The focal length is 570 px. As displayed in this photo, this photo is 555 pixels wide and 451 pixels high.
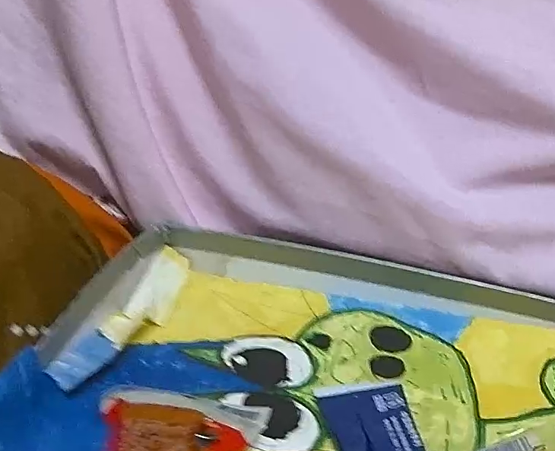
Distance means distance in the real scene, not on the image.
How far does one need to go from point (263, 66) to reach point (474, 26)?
0.134 metres

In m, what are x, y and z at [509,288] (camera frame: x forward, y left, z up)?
(0.315, -0.137, -0.035)

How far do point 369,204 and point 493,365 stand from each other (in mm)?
118

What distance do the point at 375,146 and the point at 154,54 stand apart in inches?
6.18

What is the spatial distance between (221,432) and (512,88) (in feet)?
0.861

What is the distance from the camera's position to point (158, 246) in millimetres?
354

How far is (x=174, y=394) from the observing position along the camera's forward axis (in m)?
0.261

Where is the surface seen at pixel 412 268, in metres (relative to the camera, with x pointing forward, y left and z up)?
(0.328, -0.079, -0.025)

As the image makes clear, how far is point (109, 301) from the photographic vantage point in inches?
12.16

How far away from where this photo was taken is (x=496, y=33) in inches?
13.07

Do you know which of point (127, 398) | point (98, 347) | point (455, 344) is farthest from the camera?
point (455, 344)

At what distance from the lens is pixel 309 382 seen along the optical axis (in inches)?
11.20

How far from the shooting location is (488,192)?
1.090 feet

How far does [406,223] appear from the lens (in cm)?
33.0

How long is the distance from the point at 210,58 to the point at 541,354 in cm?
27.1

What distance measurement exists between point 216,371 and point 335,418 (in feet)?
0.229

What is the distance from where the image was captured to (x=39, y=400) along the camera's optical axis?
0.241 m

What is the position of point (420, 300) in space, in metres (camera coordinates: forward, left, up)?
(0.331, -0.085, -0.045)

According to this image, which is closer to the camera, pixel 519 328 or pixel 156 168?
pixel 519 328

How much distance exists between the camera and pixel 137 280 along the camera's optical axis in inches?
13.10

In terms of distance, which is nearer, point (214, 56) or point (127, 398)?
point (127, 398)

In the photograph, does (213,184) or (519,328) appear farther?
(213,184)

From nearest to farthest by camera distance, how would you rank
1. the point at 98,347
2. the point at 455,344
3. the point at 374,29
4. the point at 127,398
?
the point at 127,398
the point at 98,347
the point at 455,344
the point at 374,29
